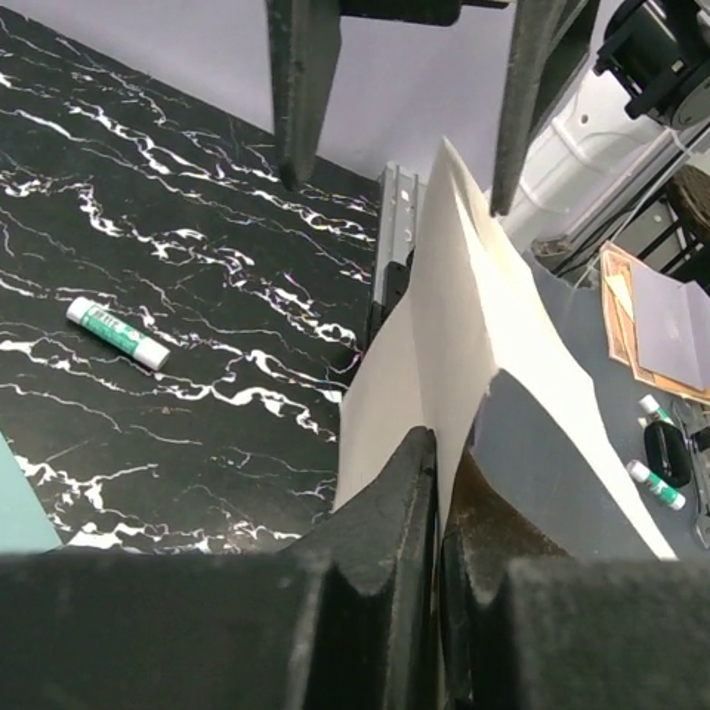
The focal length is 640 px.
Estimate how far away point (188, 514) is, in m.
0.47
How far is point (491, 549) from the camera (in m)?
0.08
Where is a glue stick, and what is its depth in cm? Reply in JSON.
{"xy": [88, 314], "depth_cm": 50.4}
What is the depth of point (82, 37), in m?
0.70
